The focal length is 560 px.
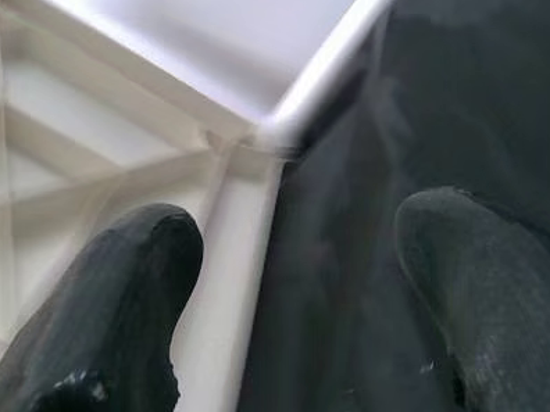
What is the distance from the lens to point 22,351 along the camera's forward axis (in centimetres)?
6.3

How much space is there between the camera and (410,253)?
3.89 inches

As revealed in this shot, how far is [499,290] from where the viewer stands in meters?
0.07

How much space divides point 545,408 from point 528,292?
13 mm

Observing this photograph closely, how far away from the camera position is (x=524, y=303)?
6.8cm

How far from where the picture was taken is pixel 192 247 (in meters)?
0.09

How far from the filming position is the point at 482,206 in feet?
0.28

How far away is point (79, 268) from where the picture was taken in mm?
73

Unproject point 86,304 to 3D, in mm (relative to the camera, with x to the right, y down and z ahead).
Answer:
(-22, 11, 66)

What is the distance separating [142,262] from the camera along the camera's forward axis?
74mm

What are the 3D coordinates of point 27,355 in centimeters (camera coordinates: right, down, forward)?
(-2.8, 1.7, 6.2)

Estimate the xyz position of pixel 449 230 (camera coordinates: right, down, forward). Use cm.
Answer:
(2.6, 0.4, 8.5)

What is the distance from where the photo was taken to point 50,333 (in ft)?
0.21
